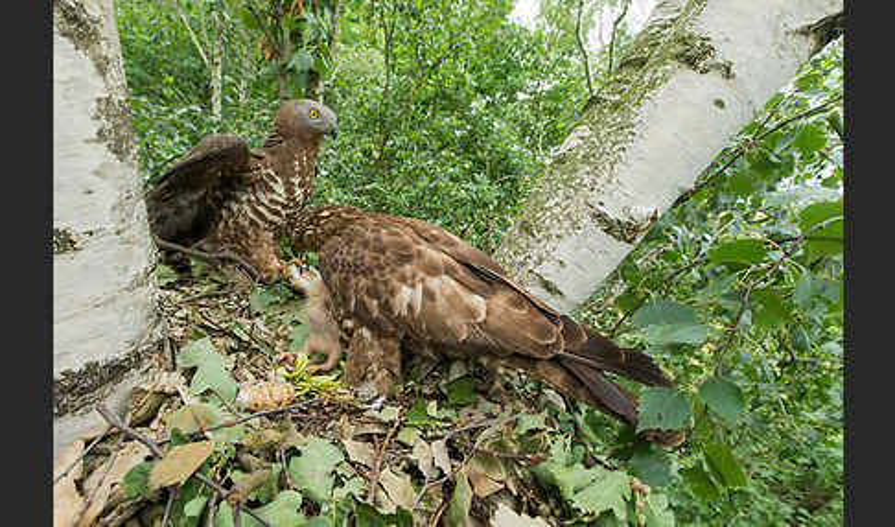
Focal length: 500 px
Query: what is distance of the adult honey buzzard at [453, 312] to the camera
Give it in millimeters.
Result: 498
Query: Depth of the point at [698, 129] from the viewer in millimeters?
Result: 438
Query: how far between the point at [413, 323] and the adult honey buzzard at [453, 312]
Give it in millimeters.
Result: 48
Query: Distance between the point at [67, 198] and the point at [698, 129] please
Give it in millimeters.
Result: 498
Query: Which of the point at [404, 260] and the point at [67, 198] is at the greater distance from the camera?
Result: point at [404, 260]
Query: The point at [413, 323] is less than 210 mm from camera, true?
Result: no
